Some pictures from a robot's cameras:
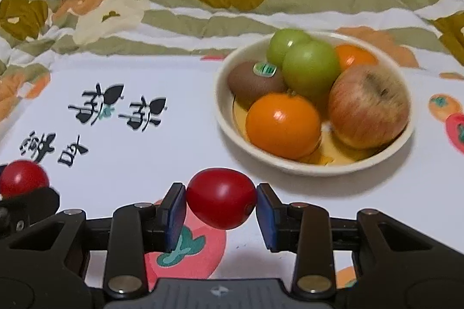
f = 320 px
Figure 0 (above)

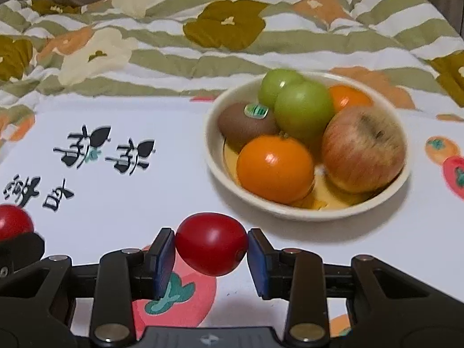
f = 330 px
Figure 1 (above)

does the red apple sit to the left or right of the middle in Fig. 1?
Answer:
Right.
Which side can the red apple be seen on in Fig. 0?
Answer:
Right.
